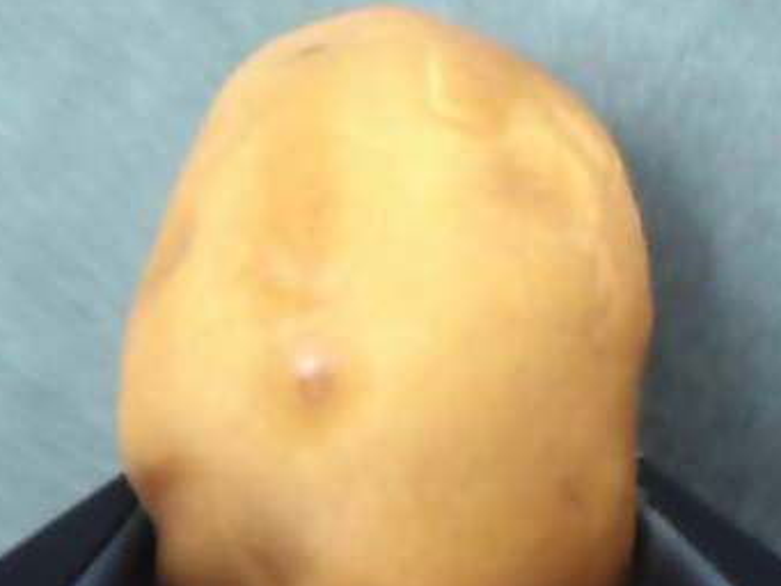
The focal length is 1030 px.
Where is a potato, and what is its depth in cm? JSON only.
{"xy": [383, 351], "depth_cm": 9.1}
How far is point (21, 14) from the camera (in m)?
0.200
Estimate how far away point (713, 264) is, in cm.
15.9
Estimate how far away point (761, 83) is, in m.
0.170
